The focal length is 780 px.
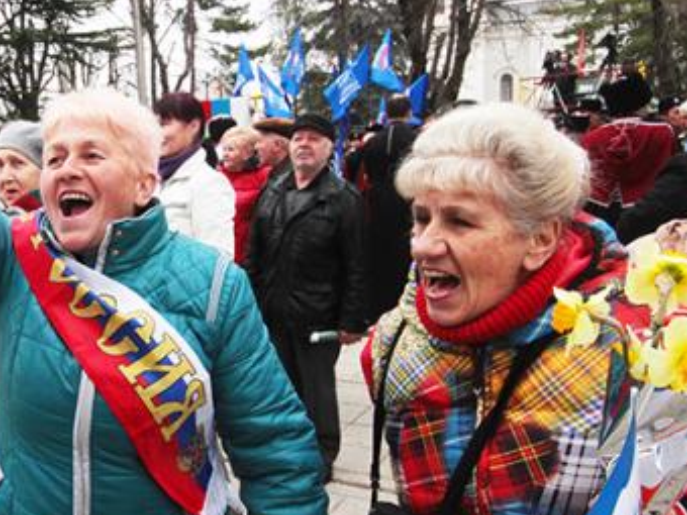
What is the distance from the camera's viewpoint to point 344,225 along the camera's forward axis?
14.7 ft

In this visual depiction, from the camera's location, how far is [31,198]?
3.05 m

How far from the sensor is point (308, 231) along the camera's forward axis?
14.7 feet

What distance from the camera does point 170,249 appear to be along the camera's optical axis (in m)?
1.81

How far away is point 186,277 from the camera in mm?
1765

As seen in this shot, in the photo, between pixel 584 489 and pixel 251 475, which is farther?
pixel 251 475

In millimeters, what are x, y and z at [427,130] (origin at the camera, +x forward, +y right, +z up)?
(1701, 174, 273)

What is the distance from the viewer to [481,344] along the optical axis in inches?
61.8

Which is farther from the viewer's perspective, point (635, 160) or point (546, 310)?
point (635, 160)

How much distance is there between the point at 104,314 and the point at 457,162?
0.80m

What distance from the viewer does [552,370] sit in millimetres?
1513

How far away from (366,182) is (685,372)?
5.70 metres

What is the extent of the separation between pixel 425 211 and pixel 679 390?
0.58 m

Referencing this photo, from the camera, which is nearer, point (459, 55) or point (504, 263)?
point (504, 263)

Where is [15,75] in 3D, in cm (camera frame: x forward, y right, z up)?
(2264, -1004, 558)

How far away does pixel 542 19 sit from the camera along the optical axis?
179 feet

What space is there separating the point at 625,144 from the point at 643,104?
1.98 metres

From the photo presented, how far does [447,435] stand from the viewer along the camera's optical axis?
157cm

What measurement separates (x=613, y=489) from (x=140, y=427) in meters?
0.91

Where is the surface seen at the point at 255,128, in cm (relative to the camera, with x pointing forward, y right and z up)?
(558, -64, 94)

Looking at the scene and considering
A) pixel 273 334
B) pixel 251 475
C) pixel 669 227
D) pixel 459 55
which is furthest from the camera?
pixel 459 55

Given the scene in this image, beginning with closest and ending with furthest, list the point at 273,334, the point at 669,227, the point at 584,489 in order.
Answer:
1. the point at 584,489
2. the point at 669,227
3. the point at 273,334

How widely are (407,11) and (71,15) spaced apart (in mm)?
11157
